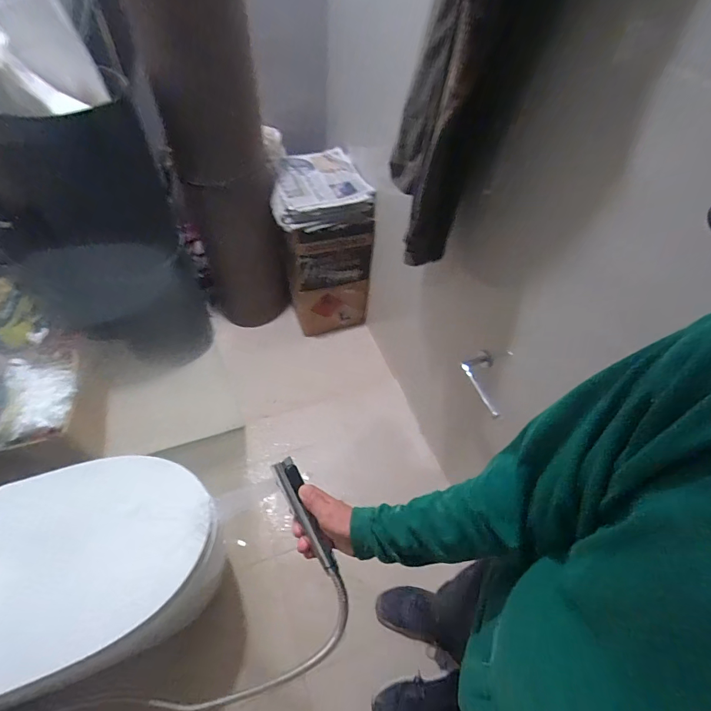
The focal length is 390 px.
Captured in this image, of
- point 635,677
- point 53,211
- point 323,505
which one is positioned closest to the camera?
point 635,677

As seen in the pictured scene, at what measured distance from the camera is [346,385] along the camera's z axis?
5.276ft

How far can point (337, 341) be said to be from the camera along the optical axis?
1759 millimetres

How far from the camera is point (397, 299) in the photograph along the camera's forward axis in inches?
66.85

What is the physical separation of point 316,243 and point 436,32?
2.671 ft

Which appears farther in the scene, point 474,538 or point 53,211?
point 53,211

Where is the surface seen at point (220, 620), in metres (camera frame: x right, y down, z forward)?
(-0.397, 0.779, 1.154)

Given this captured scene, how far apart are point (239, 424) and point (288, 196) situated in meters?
0.809

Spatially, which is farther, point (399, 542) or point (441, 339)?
point (441, 339)

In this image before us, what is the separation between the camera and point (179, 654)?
42.34 inches

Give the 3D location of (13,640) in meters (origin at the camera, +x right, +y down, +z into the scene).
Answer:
(-0.605, 0.505, 0.695)

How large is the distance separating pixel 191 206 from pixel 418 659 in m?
1.606

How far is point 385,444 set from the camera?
1.476 m

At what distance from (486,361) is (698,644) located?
2.488 ft

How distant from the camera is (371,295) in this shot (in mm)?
1668

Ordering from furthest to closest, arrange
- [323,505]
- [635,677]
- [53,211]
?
[53,211] > [323,505] > [635,677]

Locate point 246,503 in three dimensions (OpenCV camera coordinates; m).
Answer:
(-0.361, 0.493, 1.307)

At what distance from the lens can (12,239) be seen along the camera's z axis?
127.1 cm

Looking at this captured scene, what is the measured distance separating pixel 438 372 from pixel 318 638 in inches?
37.28

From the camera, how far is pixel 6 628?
706 mm

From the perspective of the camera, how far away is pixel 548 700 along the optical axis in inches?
11.67

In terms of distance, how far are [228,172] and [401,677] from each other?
1.575 metres

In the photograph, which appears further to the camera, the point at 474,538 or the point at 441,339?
the point at 441,339
